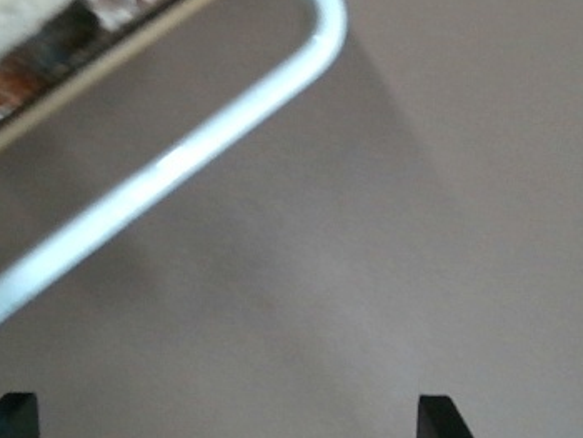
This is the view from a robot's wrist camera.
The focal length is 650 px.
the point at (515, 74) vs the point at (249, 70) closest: The point at (249, 70).
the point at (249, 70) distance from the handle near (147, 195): 8 cm.
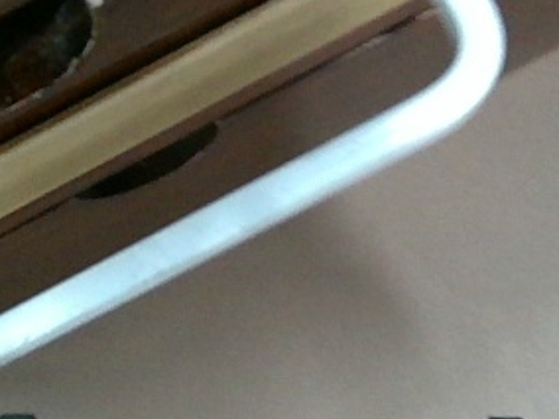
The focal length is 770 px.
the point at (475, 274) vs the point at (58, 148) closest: The point at (58, 148).
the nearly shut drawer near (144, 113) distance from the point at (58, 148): 2 cm.
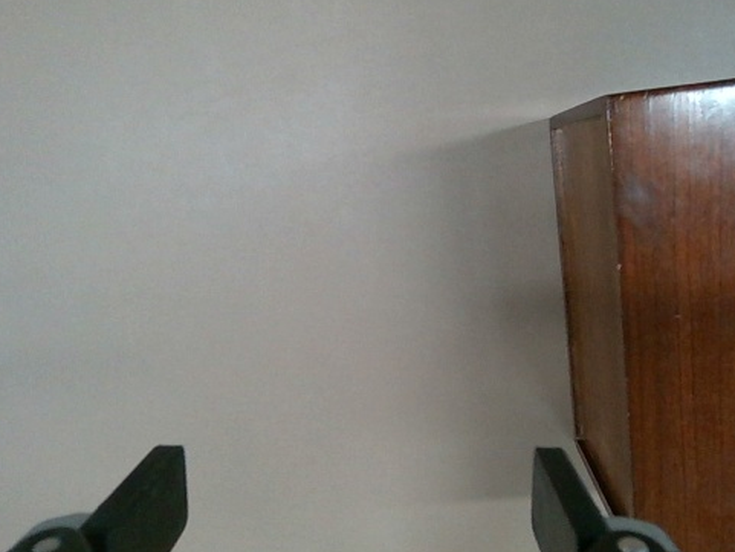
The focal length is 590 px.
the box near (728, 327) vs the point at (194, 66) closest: The box near (728, 327).
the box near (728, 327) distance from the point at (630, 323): 6 cm.
